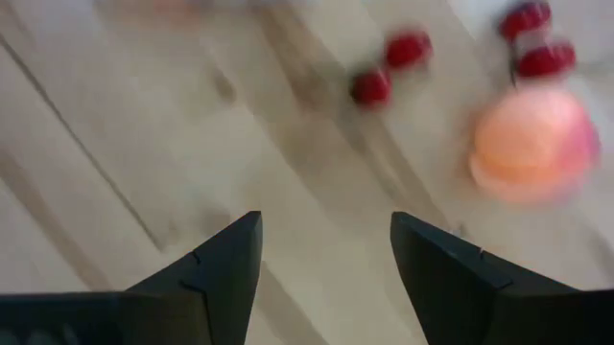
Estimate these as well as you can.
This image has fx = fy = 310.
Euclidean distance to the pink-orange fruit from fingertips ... 4.4 inches
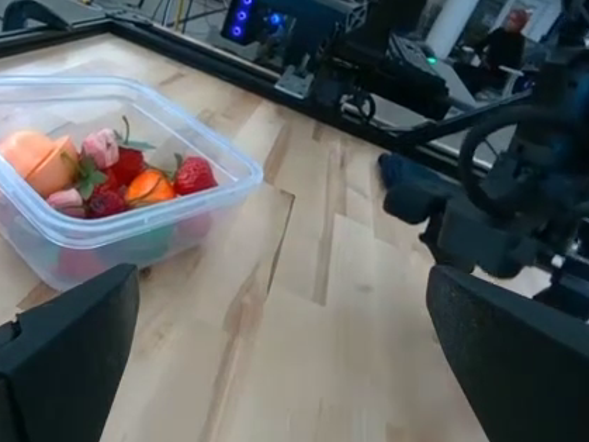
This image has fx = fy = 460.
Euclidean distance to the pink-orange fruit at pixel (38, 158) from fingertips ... 9.7 inches
